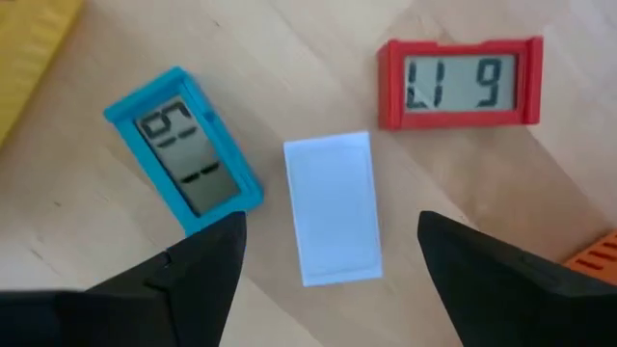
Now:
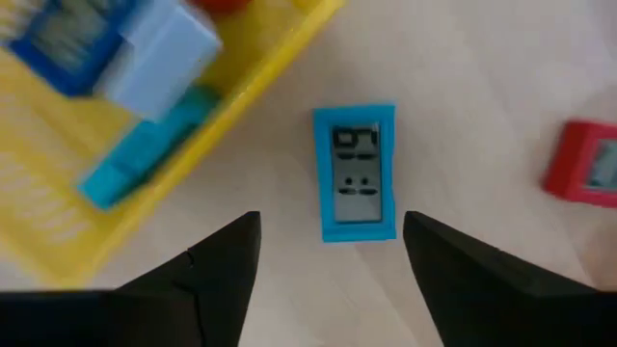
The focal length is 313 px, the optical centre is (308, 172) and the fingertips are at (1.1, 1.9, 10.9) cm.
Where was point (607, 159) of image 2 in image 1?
[418, 77]
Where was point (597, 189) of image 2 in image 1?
[424, 111]
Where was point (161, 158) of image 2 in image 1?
out of view
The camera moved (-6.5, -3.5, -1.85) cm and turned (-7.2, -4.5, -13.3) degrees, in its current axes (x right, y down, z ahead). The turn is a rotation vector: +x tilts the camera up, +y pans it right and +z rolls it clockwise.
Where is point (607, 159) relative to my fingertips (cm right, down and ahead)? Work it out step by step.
Match in image 1: (418, 77)
Lens distortion: small
With the camera's turn undone = (418, 77) rotated by (7.2, 4.5, 13.3) degrees = (477, 62)
Shift in x = 477 − 607 = -130 px
Pixels from centre = 477 − 308 = 169 px
Depth = (focal length × move right − pixels from centre × move ahead) / shift = (313 × (-6.5) − 169 × (-1.85)) / (-130) = (-2034.5 − (-312.65)) / (-130) = -1721.85 / (-130) = 13.2 cm
Right of the camera ≈ 12.8 cm
Down from the camera ≈ -0.5 cm
Offset = (right, down, depth) − fingertips = (12.8, -0.5, 13.2) − (1.1, 1.9, 10.9) = (11.7, -2.4, 2.3) cm
Is that point where the fingertips would close? no
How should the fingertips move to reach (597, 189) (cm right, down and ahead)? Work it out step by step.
Match in image 1: (424, 111)
Lens distortion: small
With the camera's turn undone = (424, 111) rotated by (7.2, 4.5, 13.3) degrees = (473, 100)
Shift in x = 473 − 597 = -124 px
Pixels from centre = 473 − 308 = 165 px
Depth = (focal length × move right − pixels from centre × move ahead) / shift = (313 × (-6.5) − 165 × (-1.85)) / (-124) = (-2034.5 − (-305.25)) / (-124) = -1729.25 / (-124) = 13.9 cm
Right of the camera ≈ 13.0 cm
Down from the camera ≈ 0.8 cm
Offset = (right, down, depth) − fingertips = (13.0, 0.8, 13.9) − (1.1, 1.9, 10.9) = (11.9, -1.1, 3.0) cm
Is that point where the fingertips would close? no
